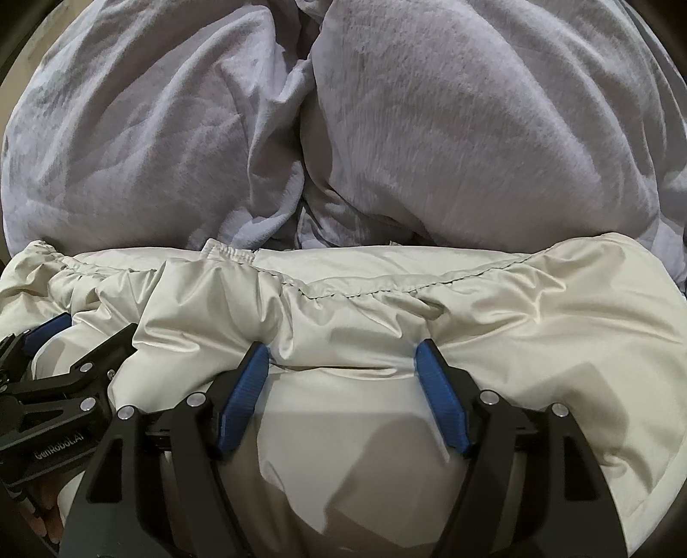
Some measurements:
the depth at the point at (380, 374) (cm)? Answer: 10.2
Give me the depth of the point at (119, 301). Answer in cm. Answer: 10.5
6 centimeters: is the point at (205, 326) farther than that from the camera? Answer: yes
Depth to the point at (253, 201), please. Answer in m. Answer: 0.173
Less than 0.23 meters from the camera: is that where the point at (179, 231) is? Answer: yes
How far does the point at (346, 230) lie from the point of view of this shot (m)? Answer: 0.184
